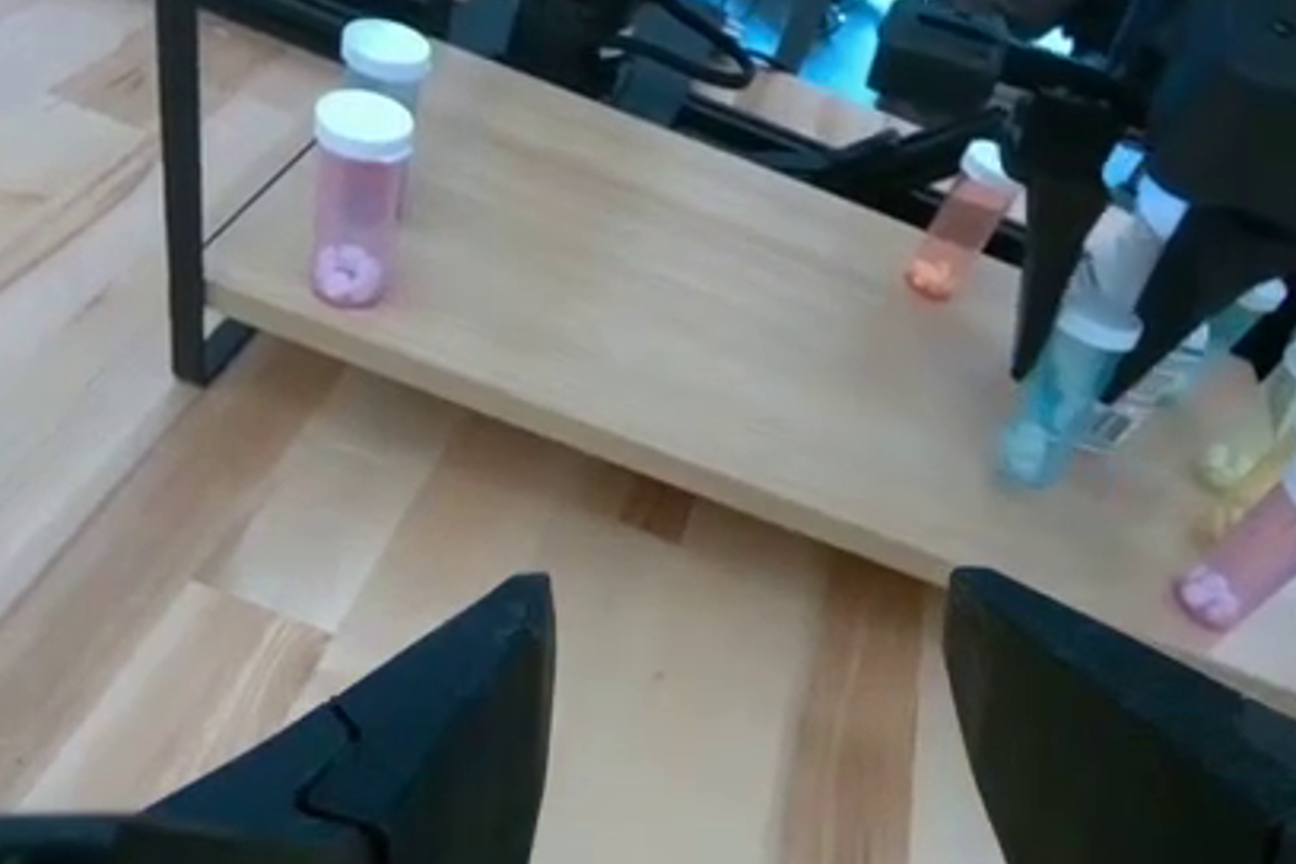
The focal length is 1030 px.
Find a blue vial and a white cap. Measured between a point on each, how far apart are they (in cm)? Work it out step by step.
Blue vial: pixel (1094, 338), depth ≈ 30.8 cm
White cap: pixel (360, 115), depth ≈ 28.2 cm
Gap in the image plane ≈ 22.0 cm
Depth gap = 30.8 - 28.2 = 2.6 cm
Distance = √(gap in the image plane² + depth gap²) = √(22.0² + 2.6²) = 22.2 cm
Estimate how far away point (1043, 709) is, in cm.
8.4
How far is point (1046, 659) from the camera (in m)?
0.083
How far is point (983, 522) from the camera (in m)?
0.337
